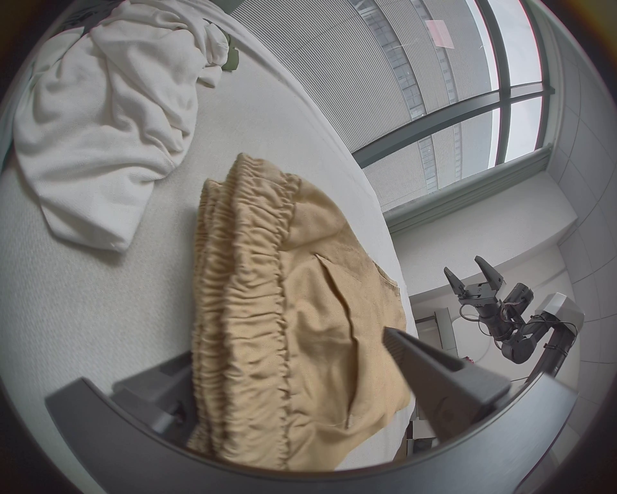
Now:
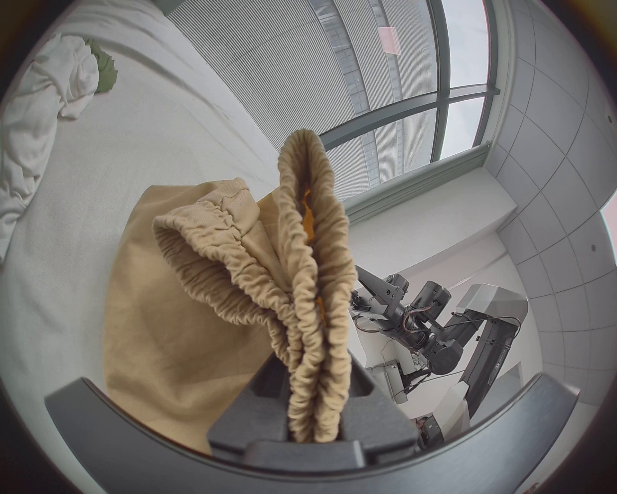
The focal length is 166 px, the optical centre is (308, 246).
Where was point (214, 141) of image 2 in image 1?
[314, 145]
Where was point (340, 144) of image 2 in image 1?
[400, 148]
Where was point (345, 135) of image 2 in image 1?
[407, 139]
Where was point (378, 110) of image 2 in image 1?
[435, 113]
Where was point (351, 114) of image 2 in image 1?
[410, 118]
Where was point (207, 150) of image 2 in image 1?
[314, 153]
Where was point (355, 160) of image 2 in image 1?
[415, 164]
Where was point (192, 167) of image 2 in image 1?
[312, 169]
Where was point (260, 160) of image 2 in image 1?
[340, 164]
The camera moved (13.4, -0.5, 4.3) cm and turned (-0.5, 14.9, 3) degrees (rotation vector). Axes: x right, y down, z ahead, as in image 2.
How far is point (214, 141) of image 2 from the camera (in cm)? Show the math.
In image 1: (314, 145)
Lens distortion: too large to triangulate
Depth by eye ≈ 34.0 cm
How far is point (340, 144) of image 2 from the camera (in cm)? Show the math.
In image 1: (400, 148)
Lens distortion: too large to triangulate
Depth by eye ≈ 117.0 cm
